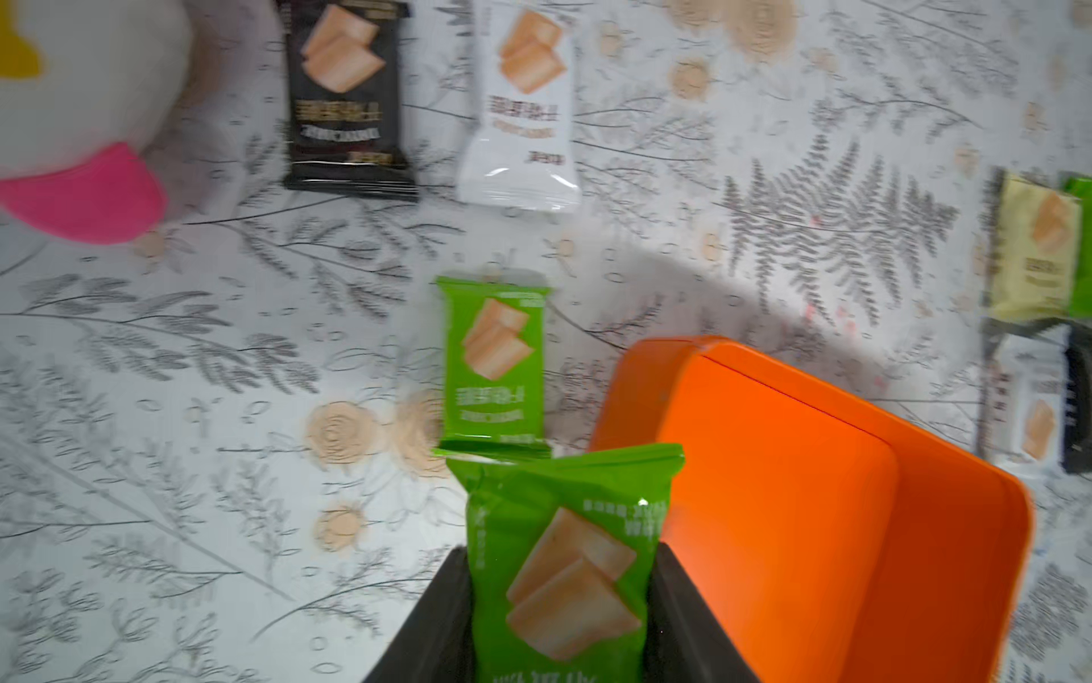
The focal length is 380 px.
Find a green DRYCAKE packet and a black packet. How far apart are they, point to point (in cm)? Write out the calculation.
Green DRYCAKE packet: pixel (563, 518), depth ~ 7.6 cm
Black packet: pixel (347, 157), depth ~ 15.8 cm
Offset in the image plane ~ 13.6 cm
Depth offset = 15.8 - 7.6 = 8.2 cm
Straight-line distance = sqrt(offset in the image plane**2 + depth offset**2) = sqrt(13.6**2 + 8.2**2) = 15.9 cm
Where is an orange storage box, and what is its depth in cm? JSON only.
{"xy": [847, 537], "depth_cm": 21.7}
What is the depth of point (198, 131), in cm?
15.9
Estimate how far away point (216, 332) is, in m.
0.161
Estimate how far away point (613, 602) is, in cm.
7.6
